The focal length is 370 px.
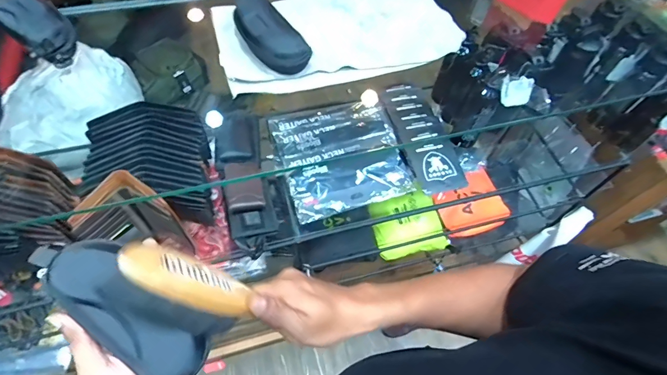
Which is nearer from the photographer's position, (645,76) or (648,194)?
(645,76)

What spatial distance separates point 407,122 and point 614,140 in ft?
1.764

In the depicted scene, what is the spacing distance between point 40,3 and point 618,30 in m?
1.056

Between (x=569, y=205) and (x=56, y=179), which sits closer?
(x=56, y=179)

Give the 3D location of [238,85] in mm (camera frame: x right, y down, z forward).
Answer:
(-133, -143, 516)

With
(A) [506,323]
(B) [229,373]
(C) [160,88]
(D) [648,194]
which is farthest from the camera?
(C) [160,88]

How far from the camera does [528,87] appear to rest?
2.411 feet

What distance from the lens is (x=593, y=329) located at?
0.897 feet

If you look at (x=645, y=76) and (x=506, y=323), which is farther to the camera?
(x=645, y=76)

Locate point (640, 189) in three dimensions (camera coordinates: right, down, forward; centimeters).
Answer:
(90.8, 0.6, 109.0)

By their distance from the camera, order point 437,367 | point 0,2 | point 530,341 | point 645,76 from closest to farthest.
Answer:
point 530,341
point 437,367
point 0,2
point 645,76

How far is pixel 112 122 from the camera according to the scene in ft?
2.407

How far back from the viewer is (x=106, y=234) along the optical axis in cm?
57.5

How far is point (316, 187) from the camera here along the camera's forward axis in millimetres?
767

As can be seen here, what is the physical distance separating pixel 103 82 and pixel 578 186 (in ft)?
6.114

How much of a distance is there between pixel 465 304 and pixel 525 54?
1.700ft

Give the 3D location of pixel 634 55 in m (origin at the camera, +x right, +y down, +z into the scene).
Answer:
(0.623, -0.273, 0.765)

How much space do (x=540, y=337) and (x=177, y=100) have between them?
6.471ft

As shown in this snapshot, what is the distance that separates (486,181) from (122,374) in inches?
42.24

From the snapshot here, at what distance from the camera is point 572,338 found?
275 millimetres

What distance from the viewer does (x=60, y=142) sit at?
1.541 meters

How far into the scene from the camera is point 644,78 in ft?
2.534

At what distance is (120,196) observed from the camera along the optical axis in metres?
0.570
